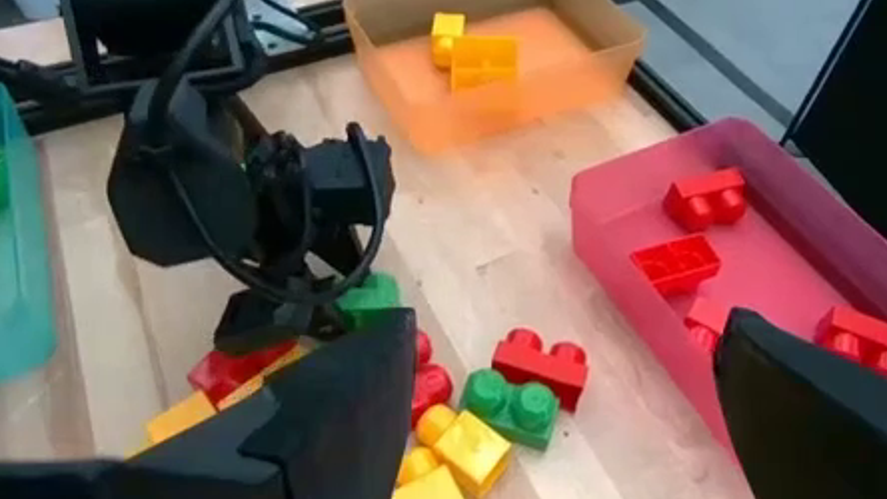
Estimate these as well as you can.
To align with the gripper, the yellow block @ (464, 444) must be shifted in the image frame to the right.
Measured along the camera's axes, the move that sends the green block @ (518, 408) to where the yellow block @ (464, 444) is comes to 33 millimetres to the left, 18 millimetres down and 13 millimetres back.
